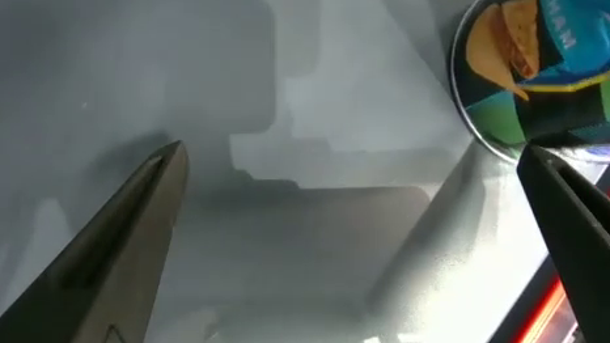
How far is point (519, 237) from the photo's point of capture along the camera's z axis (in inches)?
5.75

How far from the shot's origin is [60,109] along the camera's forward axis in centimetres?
13.8

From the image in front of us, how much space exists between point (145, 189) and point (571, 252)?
0.337 feet

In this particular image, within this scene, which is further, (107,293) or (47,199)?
(47,199)

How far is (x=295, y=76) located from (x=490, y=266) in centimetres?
9.3

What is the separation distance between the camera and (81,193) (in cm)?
13.6

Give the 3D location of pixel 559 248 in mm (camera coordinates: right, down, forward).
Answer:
(63, 19, 103)

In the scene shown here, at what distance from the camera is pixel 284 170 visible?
139 millimetres

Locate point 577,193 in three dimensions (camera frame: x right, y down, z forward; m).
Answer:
(0.069, 0.005, 0.104)

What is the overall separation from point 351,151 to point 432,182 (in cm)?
3.0

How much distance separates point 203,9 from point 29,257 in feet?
0.310

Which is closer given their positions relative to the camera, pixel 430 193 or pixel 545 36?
pixel 545 36

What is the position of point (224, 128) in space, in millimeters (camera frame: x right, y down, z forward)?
(-26, -13, 140)

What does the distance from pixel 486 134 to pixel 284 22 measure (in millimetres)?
78

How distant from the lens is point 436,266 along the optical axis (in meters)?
0.143

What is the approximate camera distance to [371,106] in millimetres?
142

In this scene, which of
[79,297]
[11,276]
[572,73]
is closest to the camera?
[79,297]

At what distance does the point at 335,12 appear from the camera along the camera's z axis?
14.3 centimetres

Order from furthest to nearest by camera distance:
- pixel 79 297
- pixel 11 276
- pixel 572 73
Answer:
1. pixel 11 276
2. pixel 572 73
3. pixel 79 297

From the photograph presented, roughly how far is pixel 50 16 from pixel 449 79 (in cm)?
13.2

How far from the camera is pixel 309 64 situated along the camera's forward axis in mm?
142

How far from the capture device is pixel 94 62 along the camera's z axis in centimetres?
14.0

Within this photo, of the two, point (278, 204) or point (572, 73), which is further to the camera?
point (278, 204)
